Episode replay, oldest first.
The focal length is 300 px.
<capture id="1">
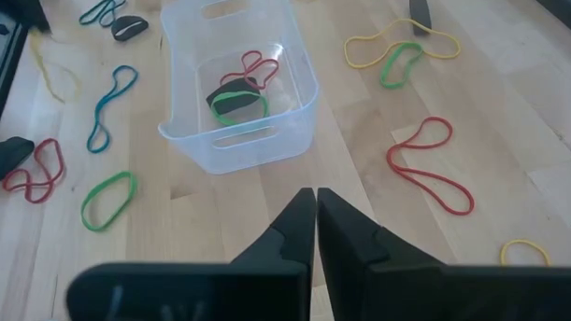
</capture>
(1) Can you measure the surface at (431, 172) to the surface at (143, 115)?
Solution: Roughly 32.8 cm.
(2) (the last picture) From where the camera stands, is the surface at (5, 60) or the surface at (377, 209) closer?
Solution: The surface at (377, 209) is the nearer one.
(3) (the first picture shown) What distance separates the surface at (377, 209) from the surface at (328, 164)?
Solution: I get 6.3 cm.
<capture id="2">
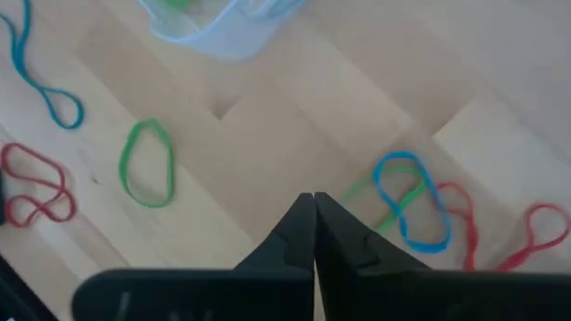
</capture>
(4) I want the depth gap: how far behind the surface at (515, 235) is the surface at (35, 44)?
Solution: Around 4.6 cm deeper.
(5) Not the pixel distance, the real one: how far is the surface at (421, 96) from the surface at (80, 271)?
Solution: The distance is about 30.2 cm.
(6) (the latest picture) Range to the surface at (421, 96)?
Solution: Somewhere near 20.0 cm.
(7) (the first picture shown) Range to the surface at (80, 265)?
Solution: Depth: 28.2 cm.
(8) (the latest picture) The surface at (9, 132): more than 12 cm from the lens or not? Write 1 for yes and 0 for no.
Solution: 1
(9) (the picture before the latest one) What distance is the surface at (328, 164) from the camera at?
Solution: I'd say 30.3 cm.
